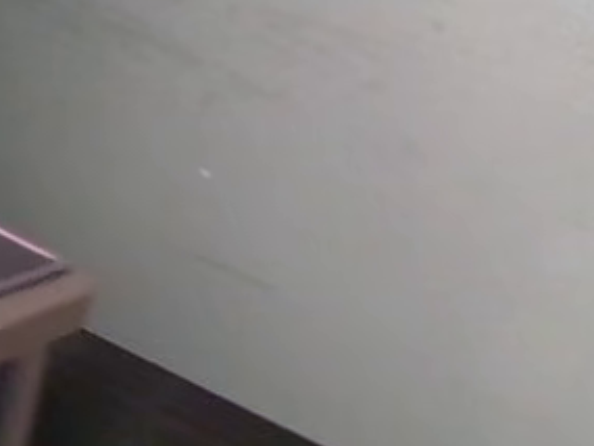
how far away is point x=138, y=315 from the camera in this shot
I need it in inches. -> Roughly 35.4 inches from the viewpoint.
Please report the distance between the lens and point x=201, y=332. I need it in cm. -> Somewhere near 87.8 centimetres.
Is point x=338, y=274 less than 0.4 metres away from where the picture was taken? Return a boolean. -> false
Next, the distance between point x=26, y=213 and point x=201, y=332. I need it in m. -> Estimated: 0.242 metres.
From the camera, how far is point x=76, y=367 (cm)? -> Approximately 50.7 centimetres.
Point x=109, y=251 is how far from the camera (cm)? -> Close to 89.2 centimetres.
